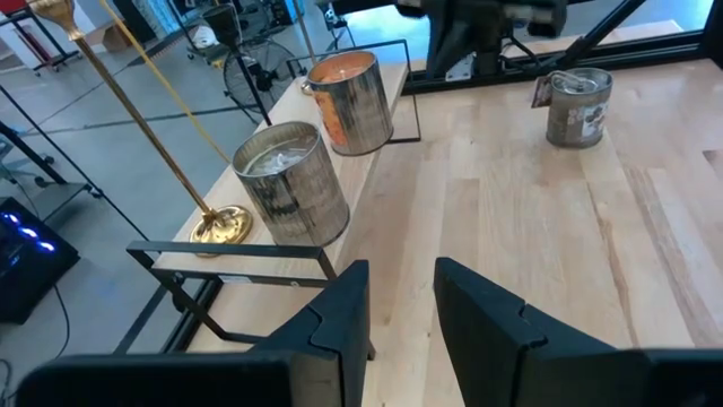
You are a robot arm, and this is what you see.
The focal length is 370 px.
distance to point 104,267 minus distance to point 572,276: 165.3 cm
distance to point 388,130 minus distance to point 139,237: -174.8 cm
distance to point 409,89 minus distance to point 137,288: -107.7 cm
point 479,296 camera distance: 7.8 cm
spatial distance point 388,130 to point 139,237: 224.0 cm
